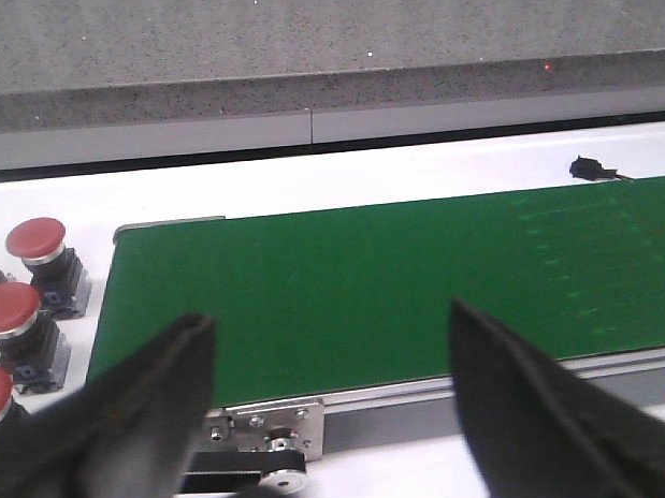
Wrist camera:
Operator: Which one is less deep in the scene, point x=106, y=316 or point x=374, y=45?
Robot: point x=106, y=316
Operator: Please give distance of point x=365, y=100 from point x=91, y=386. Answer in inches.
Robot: 19.0
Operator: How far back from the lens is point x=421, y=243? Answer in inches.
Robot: 14.8
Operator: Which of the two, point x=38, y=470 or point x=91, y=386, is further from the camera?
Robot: point x=91, y=386
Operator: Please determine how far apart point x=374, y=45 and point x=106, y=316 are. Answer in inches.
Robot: 14.7
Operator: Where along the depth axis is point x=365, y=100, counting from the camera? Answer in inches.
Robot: 20.7
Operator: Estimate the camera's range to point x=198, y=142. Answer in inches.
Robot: 21.4
